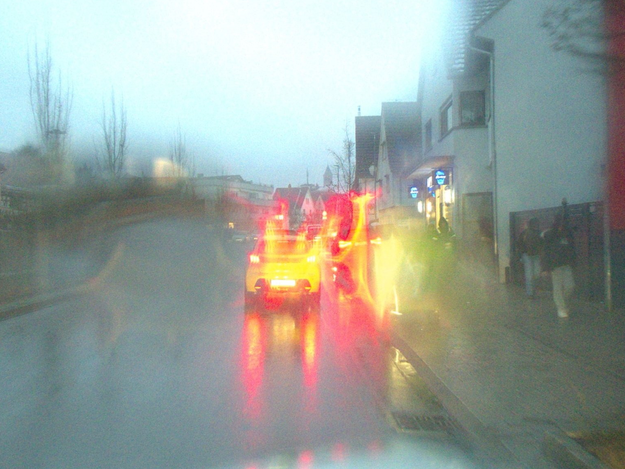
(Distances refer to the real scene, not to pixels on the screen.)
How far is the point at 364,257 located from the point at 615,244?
14.2m

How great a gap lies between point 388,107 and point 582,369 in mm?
41246

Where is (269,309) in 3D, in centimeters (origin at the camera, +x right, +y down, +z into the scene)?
(-92, 151, 1400)

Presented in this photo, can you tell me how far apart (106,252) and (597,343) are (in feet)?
54.1

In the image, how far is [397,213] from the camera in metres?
43.6

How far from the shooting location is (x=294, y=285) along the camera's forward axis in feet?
46.1

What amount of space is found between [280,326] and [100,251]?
9.43 m

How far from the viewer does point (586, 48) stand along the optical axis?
14.7ft

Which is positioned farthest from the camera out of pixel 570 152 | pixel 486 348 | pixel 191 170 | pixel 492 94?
pixel 191 170

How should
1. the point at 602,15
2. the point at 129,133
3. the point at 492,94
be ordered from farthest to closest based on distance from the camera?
the point at 129,133
the point at 492,94
the point at 602,15

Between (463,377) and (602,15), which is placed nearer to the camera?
(602,15)

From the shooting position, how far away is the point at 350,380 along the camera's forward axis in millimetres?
6993

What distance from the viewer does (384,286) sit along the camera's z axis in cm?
1136

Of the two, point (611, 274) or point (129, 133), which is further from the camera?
point (129, 133)

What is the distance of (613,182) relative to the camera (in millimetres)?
12043

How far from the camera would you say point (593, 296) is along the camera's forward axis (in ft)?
43.5

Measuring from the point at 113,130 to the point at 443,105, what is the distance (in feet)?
41.3

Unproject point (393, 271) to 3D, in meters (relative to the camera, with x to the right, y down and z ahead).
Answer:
(1.32, 0.58, 10.75)

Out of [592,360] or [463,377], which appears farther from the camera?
[592,360]

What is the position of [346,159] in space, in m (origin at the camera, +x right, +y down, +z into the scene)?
(1.61, -3.37, 31.02)

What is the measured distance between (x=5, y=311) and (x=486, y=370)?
862cm

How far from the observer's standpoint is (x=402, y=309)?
10730 mm

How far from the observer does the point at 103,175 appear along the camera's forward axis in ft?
79.6
